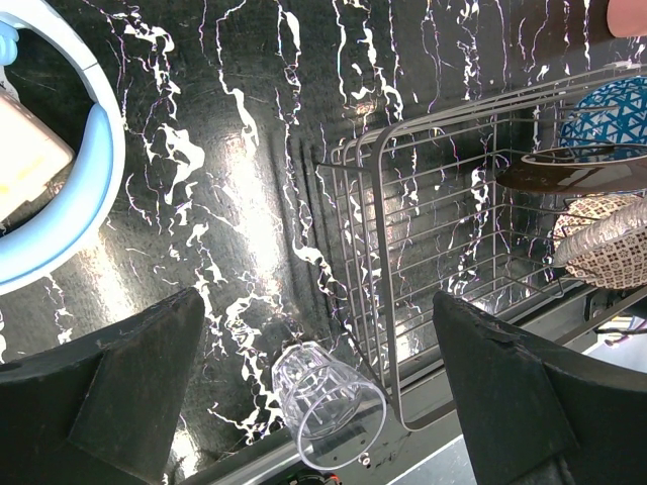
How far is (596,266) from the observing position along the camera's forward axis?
1.532 feet

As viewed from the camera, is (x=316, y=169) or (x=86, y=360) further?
(x=316, y=169)

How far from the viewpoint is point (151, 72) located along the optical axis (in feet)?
0.90

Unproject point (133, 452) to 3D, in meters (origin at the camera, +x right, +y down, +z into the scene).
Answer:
(-0.046, 0.050, 0.094)

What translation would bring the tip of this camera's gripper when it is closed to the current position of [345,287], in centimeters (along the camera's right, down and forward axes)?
(2.2, 2.2, 24.9)

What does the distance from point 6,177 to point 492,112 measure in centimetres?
38.0

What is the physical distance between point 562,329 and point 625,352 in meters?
0.23

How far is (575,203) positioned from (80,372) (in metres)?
0.53

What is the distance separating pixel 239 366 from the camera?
36.6 cm

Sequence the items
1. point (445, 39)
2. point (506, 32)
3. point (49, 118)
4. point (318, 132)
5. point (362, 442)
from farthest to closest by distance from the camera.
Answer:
point (362, 442) → point (506, 32) → point (445, 39) → point (318, 132) → point (49, 118)

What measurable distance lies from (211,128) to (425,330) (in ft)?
1.07

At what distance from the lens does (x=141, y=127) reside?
0.28 m

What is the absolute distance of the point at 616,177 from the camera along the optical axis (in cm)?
31.5

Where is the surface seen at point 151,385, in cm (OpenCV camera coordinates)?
(-4.6, 3.7, 10.3)

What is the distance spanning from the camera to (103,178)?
24.0 centimetres

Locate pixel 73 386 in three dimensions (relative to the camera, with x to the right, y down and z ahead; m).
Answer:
(-0.046, 0.025, 0.070)

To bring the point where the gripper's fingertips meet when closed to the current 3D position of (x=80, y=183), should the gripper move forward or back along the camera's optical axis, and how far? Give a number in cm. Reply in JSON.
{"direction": "forward", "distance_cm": 8.9}

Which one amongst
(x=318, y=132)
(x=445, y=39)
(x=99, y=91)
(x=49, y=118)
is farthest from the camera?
(x=445, y=39)

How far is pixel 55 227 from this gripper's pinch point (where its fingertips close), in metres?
0.19

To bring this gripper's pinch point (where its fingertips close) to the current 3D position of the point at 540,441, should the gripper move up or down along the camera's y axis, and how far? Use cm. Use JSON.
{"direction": "down", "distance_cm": 1.9}

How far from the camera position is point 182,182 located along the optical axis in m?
0.30

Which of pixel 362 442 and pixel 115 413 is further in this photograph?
pixel 362 442

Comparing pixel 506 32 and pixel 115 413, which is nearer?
pixel 115 413

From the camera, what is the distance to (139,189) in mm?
289

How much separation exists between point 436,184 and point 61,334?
0.36 metres

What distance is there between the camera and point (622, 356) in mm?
716

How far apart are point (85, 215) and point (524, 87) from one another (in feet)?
1.47
